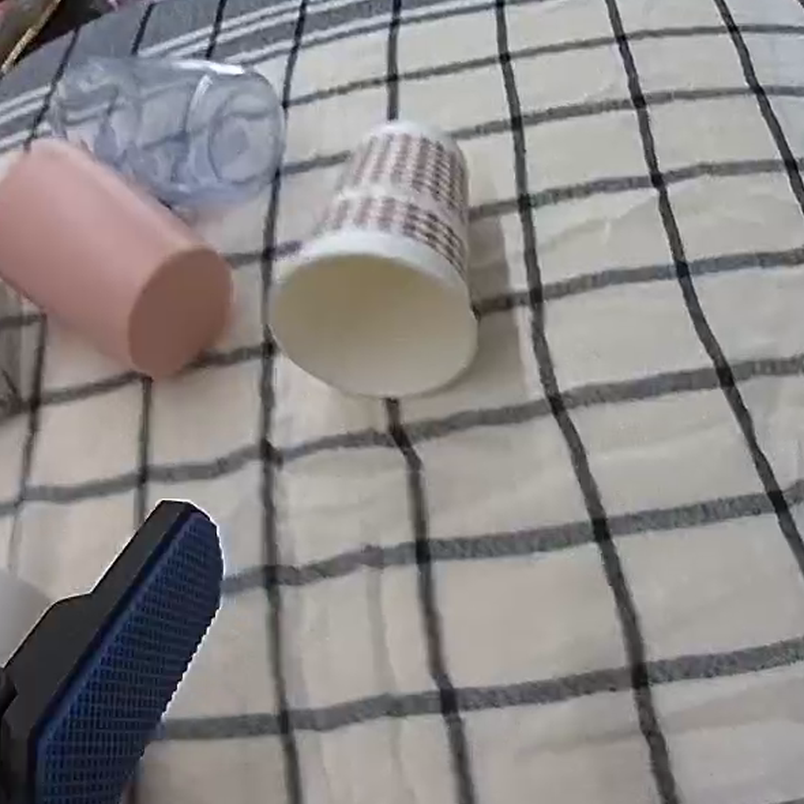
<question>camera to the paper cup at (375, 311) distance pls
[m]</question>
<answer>About 0.279 m</answer>
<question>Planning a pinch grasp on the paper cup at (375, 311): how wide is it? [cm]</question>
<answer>About 6.2 cm</answer>
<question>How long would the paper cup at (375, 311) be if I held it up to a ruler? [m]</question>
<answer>About 0.096 m</answer>
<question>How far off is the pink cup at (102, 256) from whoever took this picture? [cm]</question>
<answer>About 29.6 cm</answer>
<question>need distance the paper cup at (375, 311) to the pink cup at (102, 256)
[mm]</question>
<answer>About 116 mm</answer>
